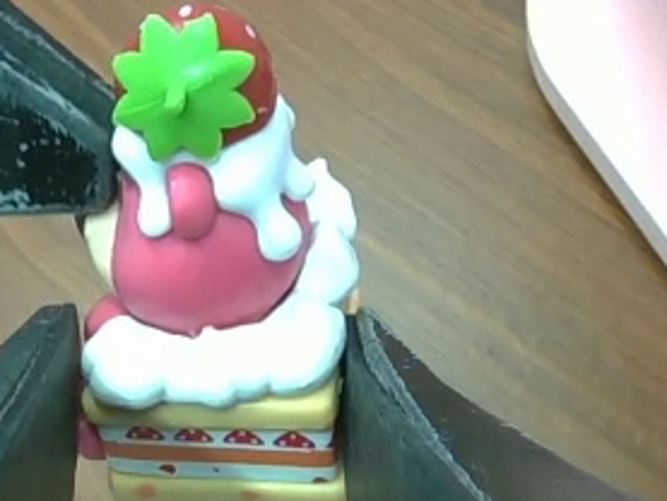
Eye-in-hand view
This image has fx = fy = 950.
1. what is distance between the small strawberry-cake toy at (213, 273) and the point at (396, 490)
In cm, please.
That's roughly 3.7 centimeters.
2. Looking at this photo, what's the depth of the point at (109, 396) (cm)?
About 12.6 centimeters from the camera.
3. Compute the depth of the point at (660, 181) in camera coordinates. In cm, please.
33.6 centimeters or so.
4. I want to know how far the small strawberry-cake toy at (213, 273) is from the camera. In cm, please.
Close to 12.2 centimeters.
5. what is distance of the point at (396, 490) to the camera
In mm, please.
Close to 102 millimeters.
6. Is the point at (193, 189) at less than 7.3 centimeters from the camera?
no
